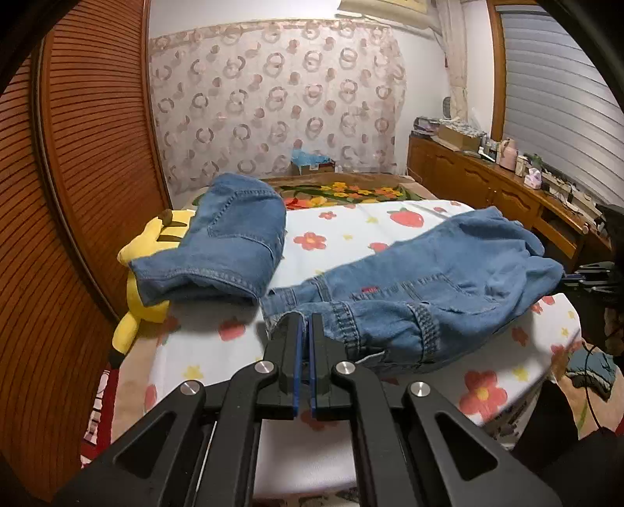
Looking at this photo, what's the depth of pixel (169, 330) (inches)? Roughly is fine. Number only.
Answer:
10
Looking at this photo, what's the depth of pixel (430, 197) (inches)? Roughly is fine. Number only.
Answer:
51
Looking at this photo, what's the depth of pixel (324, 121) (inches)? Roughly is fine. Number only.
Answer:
72
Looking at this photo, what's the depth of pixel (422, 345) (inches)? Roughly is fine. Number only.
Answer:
5
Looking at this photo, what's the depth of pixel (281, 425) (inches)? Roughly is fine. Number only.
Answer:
7
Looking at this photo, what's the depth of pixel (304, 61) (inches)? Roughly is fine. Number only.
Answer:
59
